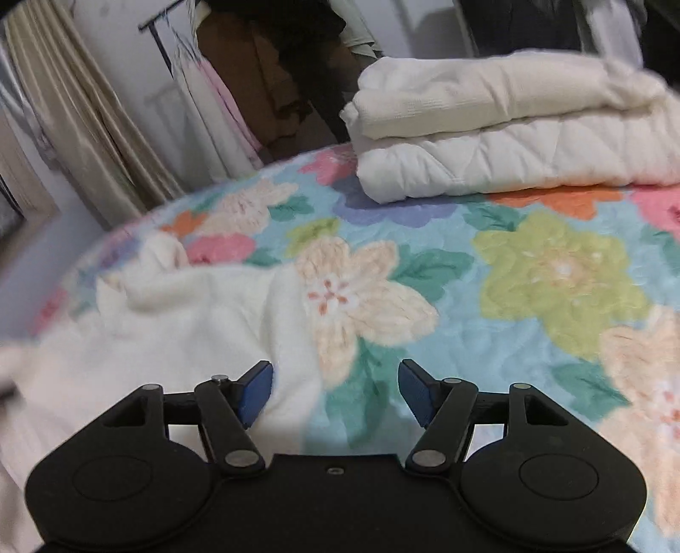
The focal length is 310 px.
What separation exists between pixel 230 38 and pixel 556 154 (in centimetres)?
77.0

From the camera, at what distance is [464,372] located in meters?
0.180

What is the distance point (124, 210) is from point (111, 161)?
0.202 m

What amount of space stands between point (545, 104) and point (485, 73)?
67 millimetres

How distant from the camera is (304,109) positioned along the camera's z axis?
0.721m

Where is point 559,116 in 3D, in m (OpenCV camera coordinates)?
(0.231, -0.186, 0.228)

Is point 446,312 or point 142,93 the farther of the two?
point 142,93

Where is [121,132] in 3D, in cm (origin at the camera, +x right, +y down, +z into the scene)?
(-81.3, -62.7, 89.4)

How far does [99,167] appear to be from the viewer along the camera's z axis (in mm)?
831

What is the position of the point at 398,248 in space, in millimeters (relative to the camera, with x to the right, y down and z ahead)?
(56, -43, 277)

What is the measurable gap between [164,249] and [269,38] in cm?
63.1

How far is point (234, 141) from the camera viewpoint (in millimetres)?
719

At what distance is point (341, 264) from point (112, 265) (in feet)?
1.672

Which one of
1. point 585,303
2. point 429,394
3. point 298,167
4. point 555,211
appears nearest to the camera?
point 429,394

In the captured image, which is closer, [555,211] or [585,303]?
[585,303]

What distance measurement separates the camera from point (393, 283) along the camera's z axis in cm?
25.0

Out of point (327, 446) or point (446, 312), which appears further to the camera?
point (446, 312)

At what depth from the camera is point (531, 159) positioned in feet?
0.806

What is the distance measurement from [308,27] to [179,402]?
0.777m

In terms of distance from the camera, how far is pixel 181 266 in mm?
315

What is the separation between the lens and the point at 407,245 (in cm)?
27.6

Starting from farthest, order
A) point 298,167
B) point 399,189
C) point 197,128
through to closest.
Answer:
point 197,128, point 298,167, point 399,189

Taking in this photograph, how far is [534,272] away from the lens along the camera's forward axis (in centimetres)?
20.9
